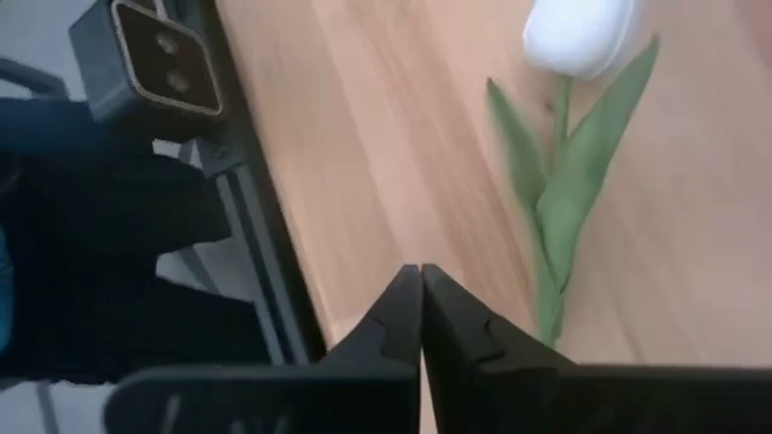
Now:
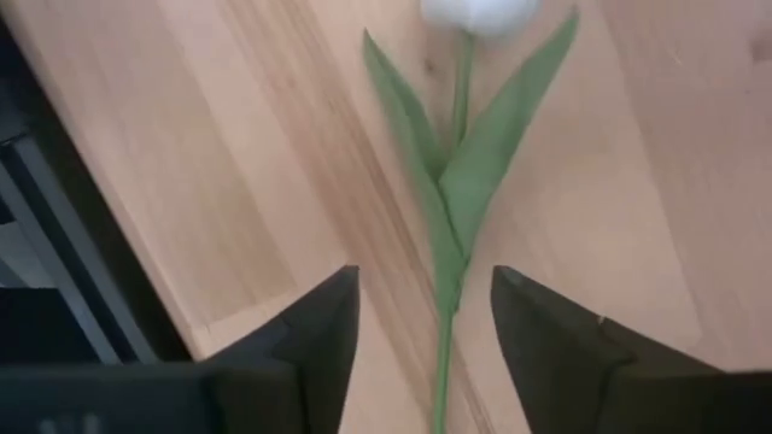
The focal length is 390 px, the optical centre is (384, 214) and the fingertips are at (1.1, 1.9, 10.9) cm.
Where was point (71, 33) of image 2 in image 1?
[279, 94]
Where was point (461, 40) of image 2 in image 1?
[561, 80]
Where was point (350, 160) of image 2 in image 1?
[471, 191]
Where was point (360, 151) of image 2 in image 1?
[479, 182]
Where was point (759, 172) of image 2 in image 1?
out of view
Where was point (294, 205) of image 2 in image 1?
[422, 228]
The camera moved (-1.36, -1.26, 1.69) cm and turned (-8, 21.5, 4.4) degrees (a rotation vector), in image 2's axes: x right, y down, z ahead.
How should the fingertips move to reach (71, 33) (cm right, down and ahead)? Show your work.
In image 1: (279, 94)
Lens distortion: small, but the parallax is too slight for a reliable depth
Depth ≈ 12.7 cm
Right of the camera ≈ -10.3 cm
Down from the camera ≈ -6.0 cm
Offset = (right, down, depth) - fingertips = (-10.3, -6.0, 12.7) - (1.1, 1.9, 10.9) = (-11.4, -7.9, 1.8) cm
Would closing now pinch that exact spot? no
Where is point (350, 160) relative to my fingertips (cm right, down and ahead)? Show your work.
In image 1: (471, 191)
Lens distortion: small
With the camera's turn undone = (471, 191) rotated by (8, -21.5, -4.4) degrees = (319, 135)
Parallax in x = 319 - 350 = -31 px
Pixels from centre = 319 - 384 = -65 px
Depth = (focal length * move right - pixels from centre * move ahead) / parallax = (390 * (-1.36) - (-65) * 1.69) / (-31) = (-530.4 - (-109.85)) / (-31) = -420.55 / (-31) = 13.6 cm
Right of the camera = (x - centre x) * depth / focal length = (350 - 384) * 13.6 / 390 = -1.2 cm
Down from the camera = (y - centre y) * depth / focal length = (160 - 214) * 13.6 / 390 = -1.9 cm
Offset = (right, down, depth) - fingertips = (-1.2, -1.9, 13.6) - (1.1, 1.9, 10.9) = (-2.3, -3.8, 2.7) cm
Would closing now pinch that exact spot? no
